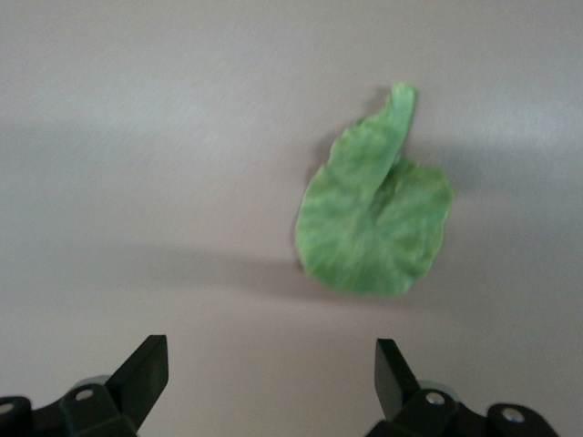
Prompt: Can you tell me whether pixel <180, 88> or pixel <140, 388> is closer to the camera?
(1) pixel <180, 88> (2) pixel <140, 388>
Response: 2

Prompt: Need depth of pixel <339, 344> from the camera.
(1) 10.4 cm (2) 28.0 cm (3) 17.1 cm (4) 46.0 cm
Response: 2

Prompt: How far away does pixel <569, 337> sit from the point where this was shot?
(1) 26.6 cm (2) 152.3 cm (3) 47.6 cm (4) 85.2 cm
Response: 1

